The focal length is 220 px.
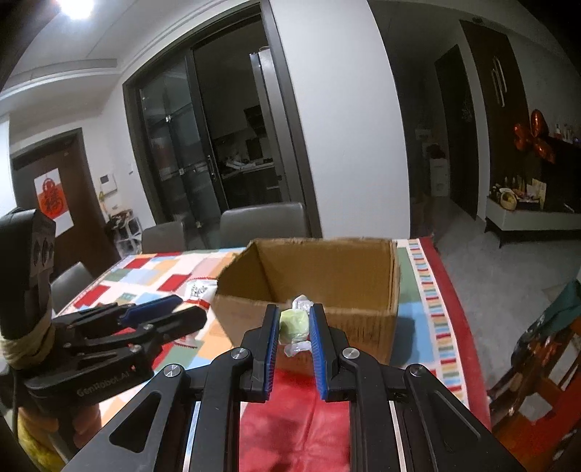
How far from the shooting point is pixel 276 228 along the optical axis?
76.9 cm

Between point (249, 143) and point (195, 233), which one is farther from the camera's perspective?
point (249, 143)

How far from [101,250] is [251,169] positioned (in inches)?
99.96

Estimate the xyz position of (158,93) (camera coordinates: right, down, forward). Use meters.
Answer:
(-1.190, -1.374, 1.338)

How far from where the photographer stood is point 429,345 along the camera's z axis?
282 mm

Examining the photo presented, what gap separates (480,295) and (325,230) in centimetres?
122.1

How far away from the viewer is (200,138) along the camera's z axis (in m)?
1.464

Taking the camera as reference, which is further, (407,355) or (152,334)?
(407,355)

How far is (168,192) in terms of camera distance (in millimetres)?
1821

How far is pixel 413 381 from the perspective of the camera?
0.057 m

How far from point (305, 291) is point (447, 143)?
3465 millimetres

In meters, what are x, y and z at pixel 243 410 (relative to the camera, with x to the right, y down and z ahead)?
(-0.071, 0.230, 0.254)

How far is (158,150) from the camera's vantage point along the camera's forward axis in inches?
63.97

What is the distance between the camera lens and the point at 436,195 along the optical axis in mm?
2849

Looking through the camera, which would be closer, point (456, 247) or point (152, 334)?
point (152, 334)

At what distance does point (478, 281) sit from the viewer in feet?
4.038

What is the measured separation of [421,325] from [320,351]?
0.329 m

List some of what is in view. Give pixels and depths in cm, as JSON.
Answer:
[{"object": "small green candy", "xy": [295, 324], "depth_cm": 12.7}]
